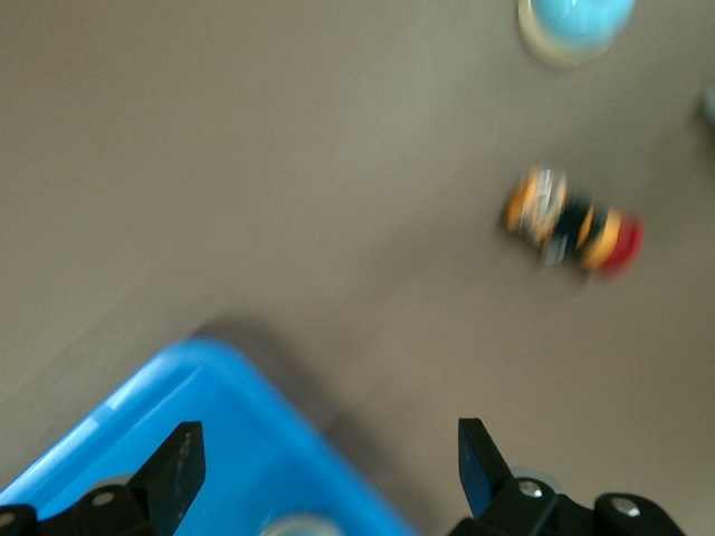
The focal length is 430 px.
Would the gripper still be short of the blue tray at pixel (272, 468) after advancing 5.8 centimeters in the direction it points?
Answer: Yes.
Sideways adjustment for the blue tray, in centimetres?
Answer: Left: 4.7 centimeters.
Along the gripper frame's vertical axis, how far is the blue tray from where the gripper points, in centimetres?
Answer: Down: 8.6 centimeters.
